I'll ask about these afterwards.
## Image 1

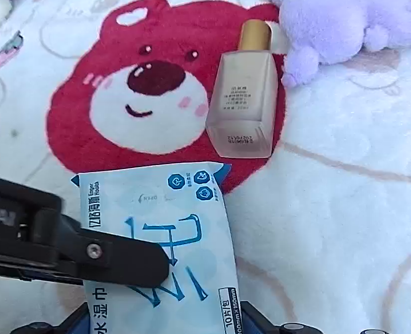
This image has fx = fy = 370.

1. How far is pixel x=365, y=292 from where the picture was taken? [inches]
5.9
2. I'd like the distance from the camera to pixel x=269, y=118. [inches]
8.5
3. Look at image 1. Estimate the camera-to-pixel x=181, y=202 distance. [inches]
6.0
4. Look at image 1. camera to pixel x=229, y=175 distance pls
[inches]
8.5
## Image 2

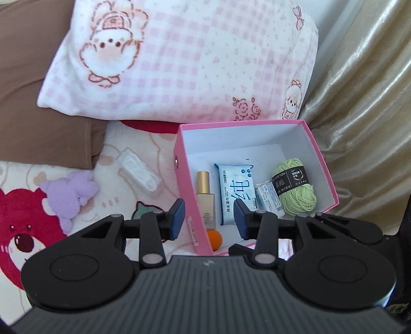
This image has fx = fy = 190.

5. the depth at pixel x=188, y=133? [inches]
12.5
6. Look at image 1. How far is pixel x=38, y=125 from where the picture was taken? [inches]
12.1
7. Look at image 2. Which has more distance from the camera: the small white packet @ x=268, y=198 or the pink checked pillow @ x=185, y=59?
small white packet
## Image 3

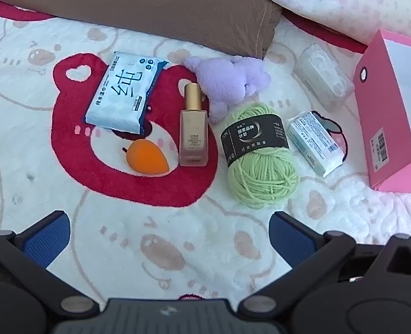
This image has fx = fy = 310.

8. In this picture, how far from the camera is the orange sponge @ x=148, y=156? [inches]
14.2
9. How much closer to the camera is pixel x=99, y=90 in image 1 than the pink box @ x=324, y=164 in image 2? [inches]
1.9
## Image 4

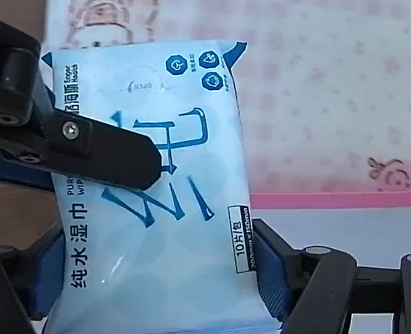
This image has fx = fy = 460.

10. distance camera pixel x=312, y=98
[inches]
16.6
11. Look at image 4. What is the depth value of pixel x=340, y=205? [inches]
13.3
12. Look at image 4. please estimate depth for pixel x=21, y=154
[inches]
4.3
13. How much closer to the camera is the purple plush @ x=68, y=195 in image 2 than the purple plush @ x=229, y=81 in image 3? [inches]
5.5
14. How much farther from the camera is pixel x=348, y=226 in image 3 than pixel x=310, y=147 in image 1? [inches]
6.4
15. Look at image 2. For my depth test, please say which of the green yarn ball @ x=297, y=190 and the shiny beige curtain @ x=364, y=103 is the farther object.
shiny beige curtain
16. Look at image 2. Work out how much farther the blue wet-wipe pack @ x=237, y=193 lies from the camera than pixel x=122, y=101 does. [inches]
3.4
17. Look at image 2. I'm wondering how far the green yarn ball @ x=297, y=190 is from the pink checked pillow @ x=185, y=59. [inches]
13.1
